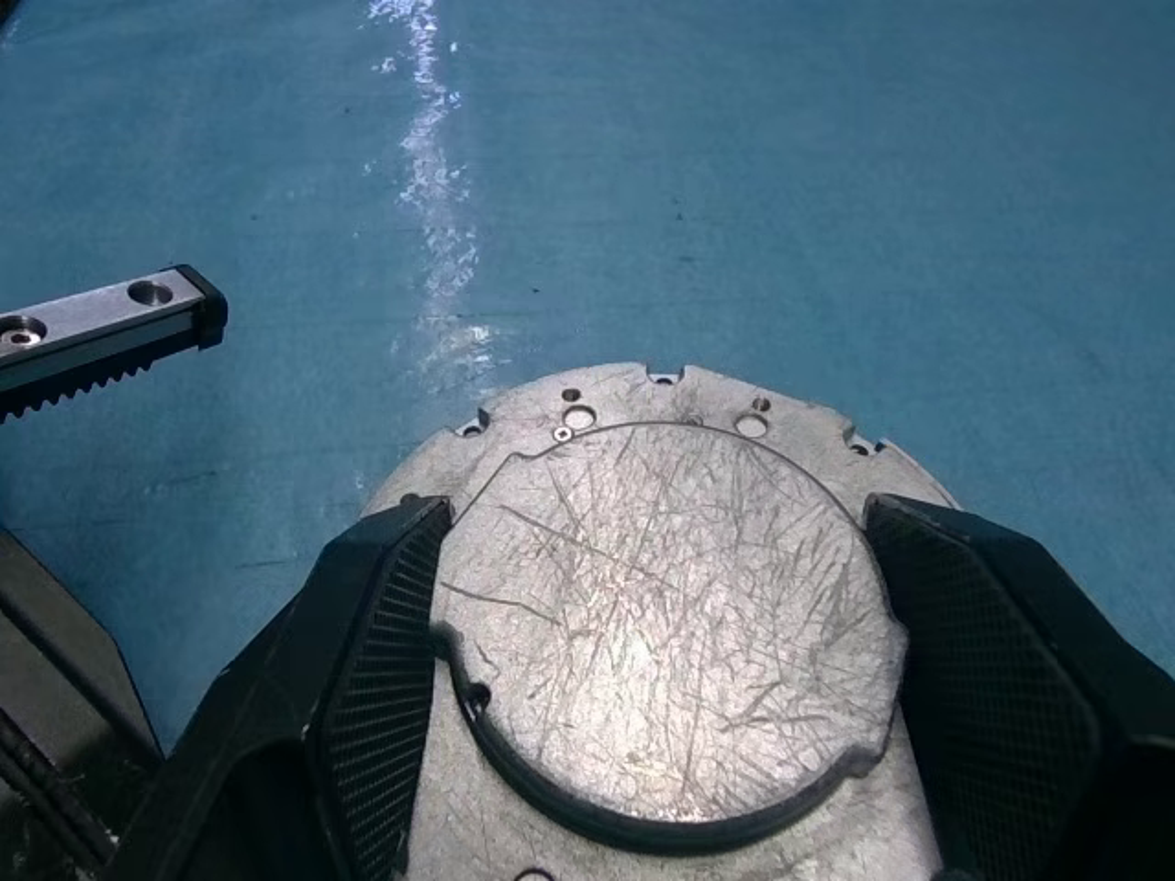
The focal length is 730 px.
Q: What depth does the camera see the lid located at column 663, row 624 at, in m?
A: Looking through the camera, the lid located at column 663, row 624 is about 0.087m away.
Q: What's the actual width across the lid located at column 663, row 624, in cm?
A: The real width of the lid located at column 663, row 624 is roughly 5.1cm.
